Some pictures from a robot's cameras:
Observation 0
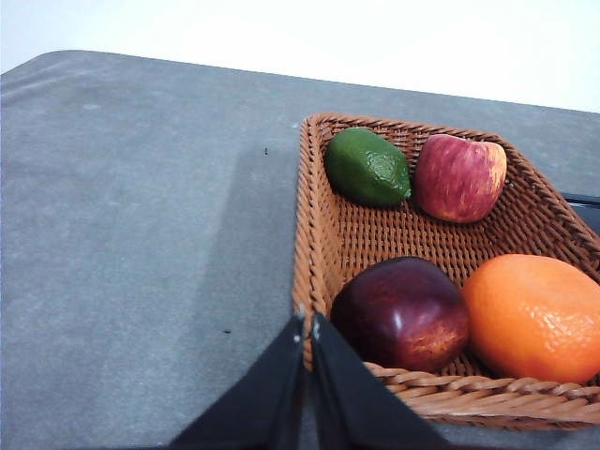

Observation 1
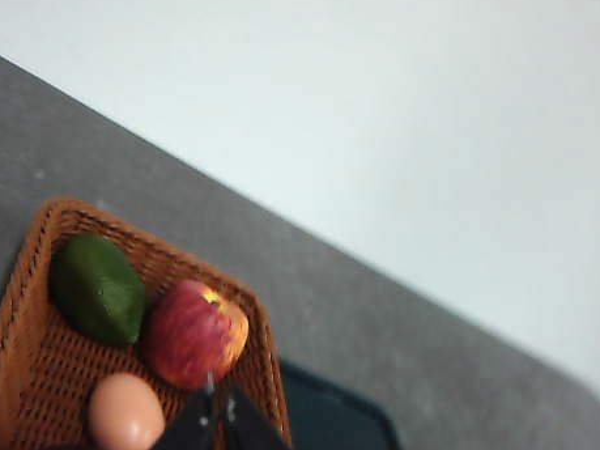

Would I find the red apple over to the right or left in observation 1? left
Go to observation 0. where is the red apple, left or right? right
